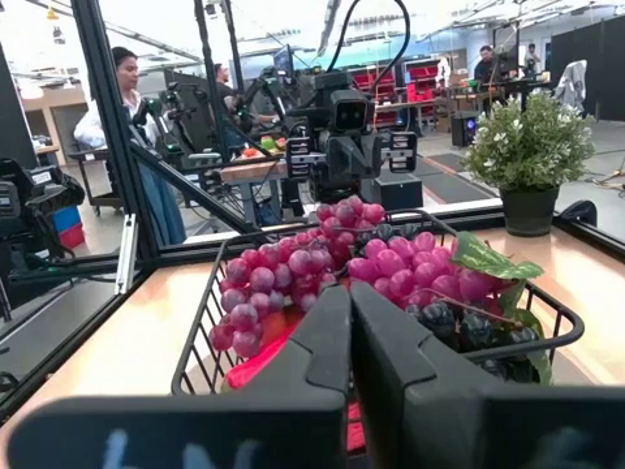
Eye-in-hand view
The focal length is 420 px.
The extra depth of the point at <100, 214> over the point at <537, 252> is 160.8 inches.
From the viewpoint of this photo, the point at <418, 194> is 101.7 inches away.
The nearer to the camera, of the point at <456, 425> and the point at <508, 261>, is the point at <456, 425>.
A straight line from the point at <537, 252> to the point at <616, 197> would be 151.3 inches long.
